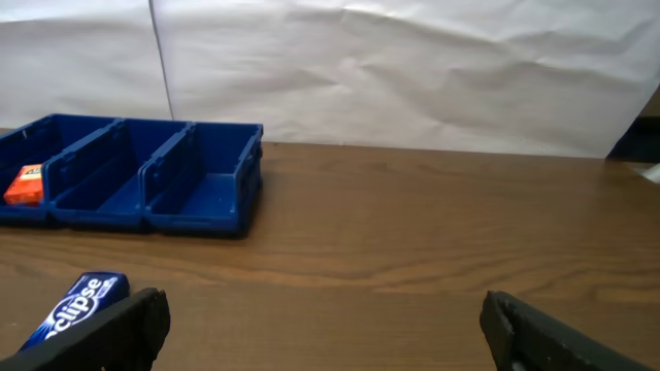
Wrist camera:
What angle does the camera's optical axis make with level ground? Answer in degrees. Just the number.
30
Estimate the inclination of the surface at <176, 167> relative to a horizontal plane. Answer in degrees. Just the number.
89
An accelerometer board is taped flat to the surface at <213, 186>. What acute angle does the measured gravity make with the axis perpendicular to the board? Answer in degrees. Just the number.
0
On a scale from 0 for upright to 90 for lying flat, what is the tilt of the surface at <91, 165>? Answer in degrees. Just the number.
1
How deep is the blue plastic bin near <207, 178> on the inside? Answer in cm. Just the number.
7.9
